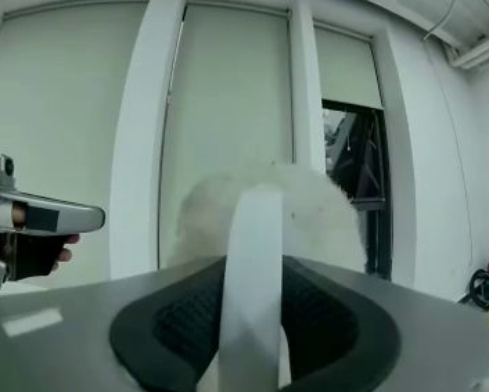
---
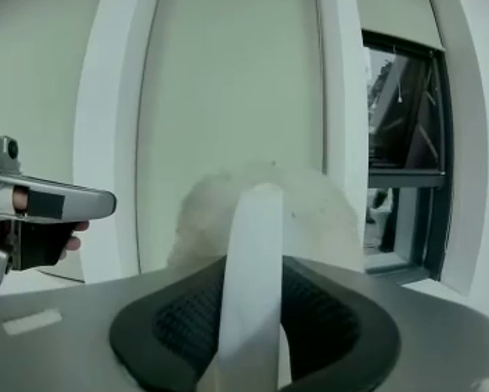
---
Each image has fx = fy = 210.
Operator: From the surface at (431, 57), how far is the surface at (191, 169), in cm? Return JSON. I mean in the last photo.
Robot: {"answer_cm": 154.6}
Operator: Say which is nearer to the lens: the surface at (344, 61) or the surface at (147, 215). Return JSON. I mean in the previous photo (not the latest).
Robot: {"answer": "surface at (147, 215)"}
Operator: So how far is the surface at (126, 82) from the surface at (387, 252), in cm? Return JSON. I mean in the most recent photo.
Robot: {"answer_cm": 174.3}
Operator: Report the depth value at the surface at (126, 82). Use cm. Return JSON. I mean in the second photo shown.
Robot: {"answer_cm": 70.1}
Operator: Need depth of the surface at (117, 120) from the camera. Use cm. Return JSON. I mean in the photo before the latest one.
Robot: {"answer_cm": 108.1}
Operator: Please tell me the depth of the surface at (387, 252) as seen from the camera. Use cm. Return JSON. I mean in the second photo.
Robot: {"answer_cm": 123.2}
